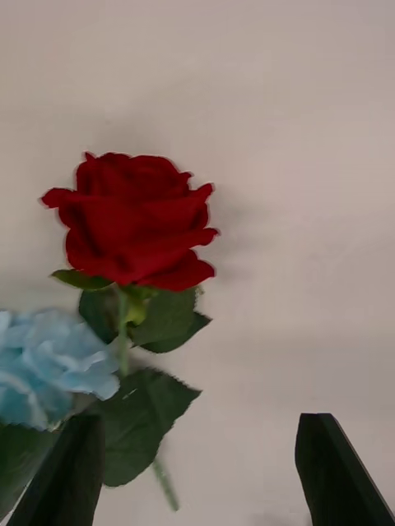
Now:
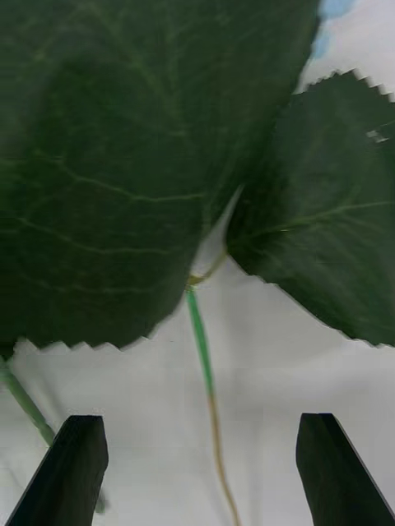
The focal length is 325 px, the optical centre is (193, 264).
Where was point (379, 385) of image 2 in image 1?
[138, 487]
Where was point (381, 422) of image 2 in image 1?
[137, 501]
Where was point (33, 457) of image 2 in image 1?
out of view
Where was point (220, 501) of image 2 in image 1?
out of view
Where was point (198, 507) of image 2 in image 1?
out of view
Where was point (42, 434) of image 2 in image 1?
out of view
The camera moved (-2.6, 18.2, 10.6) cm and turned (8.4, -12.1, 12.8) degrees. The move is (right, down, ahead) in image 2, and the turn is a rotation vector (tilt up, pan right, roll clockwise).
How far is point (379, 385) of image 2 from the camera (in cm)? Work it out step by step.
Same point in image 1: (138, 487)
Lens distortion: too large to triangulate
Estimated depth ~ 14.3 cm
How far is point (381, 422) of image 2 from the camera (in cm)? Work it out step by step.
Same point in image 1: (137, 501)
Lens distortion: too large to triangulate
Estimated depth ~ 14.7 cm
